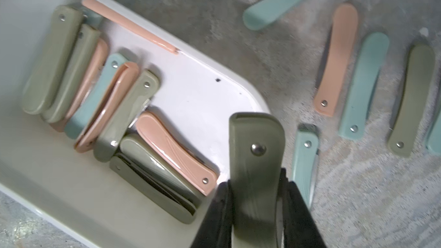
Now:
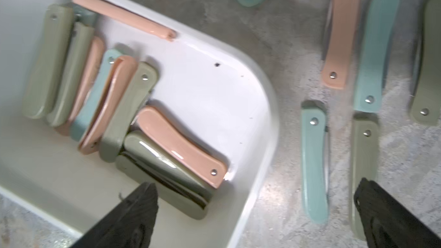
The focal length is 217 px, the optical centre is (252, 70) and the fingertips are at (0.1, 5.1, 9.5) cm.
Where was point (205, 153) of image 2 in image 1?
[198, 162]
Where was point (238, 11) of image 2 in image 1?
[243, 33]
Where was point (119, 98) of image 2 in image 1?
[119, 102]
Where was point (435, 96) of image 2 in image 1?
[410, 132]
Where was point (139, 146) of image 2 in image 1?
[135, 150]
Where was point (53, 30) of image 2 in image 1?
[61, 30]
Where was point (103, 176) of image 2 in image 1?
[95, 175]
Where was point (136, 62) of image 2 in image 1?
[140, 69]
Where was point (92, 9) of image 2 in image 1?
[100, 13]
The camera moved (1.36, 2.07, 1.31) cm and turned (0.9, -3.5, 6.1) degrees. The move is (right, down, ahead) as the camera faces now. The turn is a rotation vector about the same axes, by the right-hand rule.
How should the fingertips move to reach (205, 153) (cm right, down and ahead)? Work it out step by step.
Match in image 1: (198, 162)
Lens distortion: small
Corrected for the turn = (198, 162) rotated by (-0.9, 3.5, -6.1) degrees = (222, 169)
Parallax in x = 222 - 205 = 17 px
Pixels from centre = 222 - 252 = -30 px
Depth = (focal length × move right - pixels from centre × move ahead) / parallax = (217 × 1.36 - (-30) × 1.31) / 17 = (295.12 - (-39.3)) / 17 = 334.42 / 17 = 19.7 cm
Right of the camera ≈ -4.3 cm
Down from the camera ≈ 7.0 cm
Offset = (right, down, depth) - fingertips = (-4.3, 7.0, 19.7) - (0.1, 5.1, 9.5) = (-4.4, 1.9, 10.2) cm
If I closed now, would that point be between the fingertips? no
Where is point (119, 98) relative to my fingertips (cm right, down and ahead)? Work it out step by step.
Match in image 1: (119, 102)
Lens distortion: small
Corrected for the turn = (119, 102) rotated by (-0.9, 3.5, -6.1) degrees = (140, 117)
Parallax in x = 140 - 119 = 21 px
Pixels from centre = 140 - 252 = -112 px
Depth = (focal length × move right - pixels from centre × move ahead) / parallax = (217 × 1.36 - (-112) × 1.31) / 21 = (295.12 - (-146.72)) / 21 = 441.84 / 21 = 21.0 cm
Right of the camera = (x - centre x) × depth / focal length = (119 - 252) × 21.0 / 217 = -12.9 cm
Down from the camera = (y - centre y) × depth / focal length = (98 - 70) × 21.0 / 217 = 2.7 cm
Offset = (right, down, depth) - fingertips = (-12.9, 2.7, 21.0) - (0.1, 5.1, 9.5) = (-13.0, -2.4, 11.5) cm
If I closed now, would that point be between the fingertips? no
